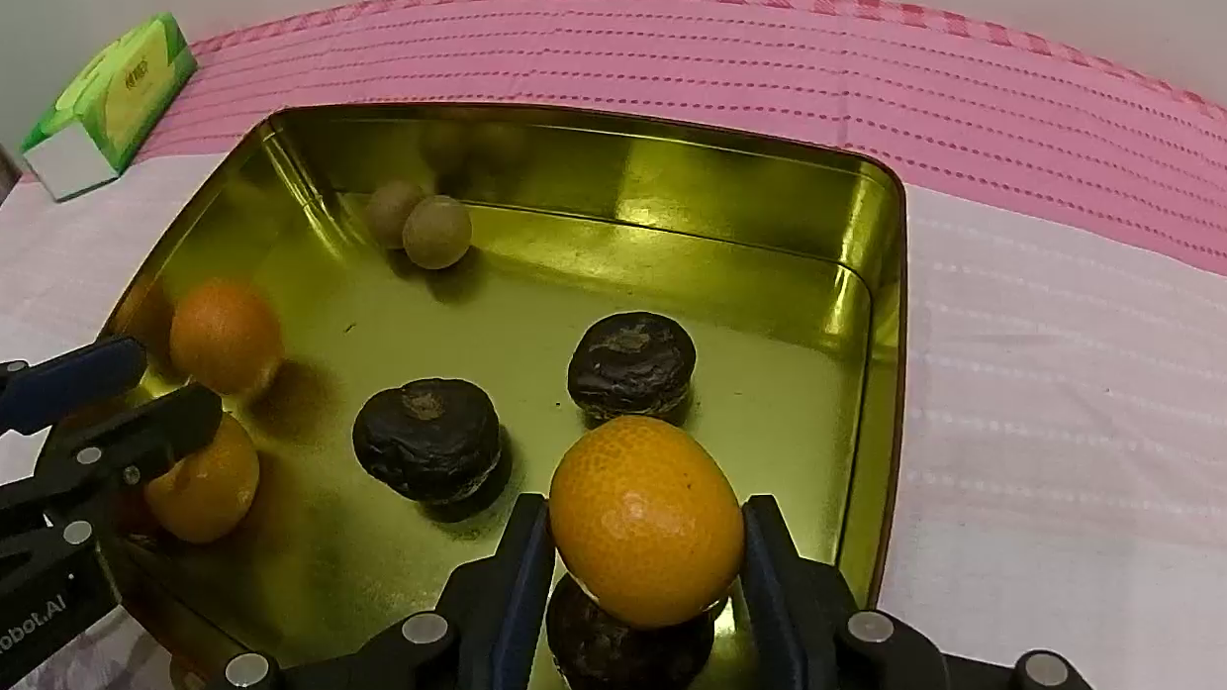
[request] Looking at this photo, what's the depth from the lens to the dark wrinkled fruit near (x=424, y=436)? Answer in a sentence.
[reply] The estimated depth of the dark wrinkled fruit near (x=424, y=436) from the camera is 14.2 centimeters.
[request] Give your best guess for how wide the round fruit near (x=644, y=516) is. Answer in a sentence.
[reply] The true width of the round fruit near (x=644, y=516) is 4.0 centimeters.
